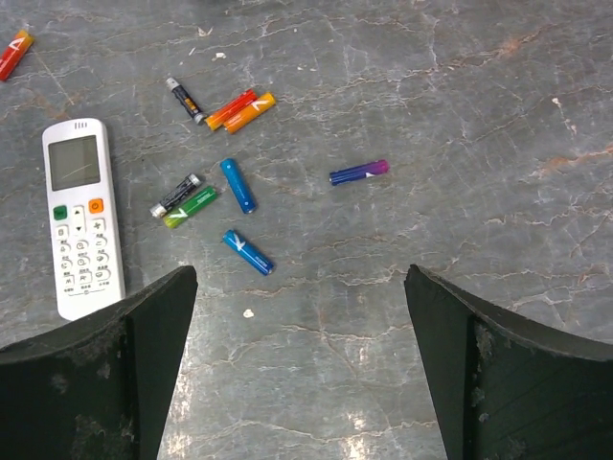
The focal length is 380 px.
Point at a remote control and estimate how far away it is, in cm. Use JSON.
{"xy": [88, 268], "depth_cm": 25.6}
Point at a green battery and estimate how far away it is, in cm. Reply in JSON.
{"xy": [182, 213], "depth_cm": 27.3}
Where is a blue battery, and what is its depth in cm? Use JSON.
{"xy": [245, 249], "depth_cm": 26.9}
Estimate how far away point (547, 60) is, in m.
0.294
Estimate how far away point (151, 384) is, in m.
0.109
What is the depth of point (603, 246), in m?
0.277
